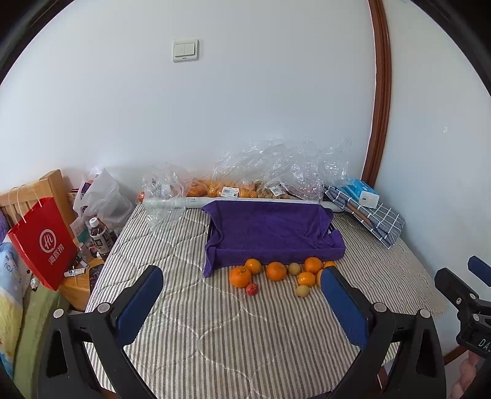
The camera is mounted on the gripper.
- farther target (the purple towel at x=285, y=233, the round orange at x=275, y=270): purple towel
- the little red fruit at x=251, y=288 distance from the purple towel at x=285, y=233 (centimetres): 20.4
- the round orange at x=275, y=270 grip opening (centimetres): 4.2
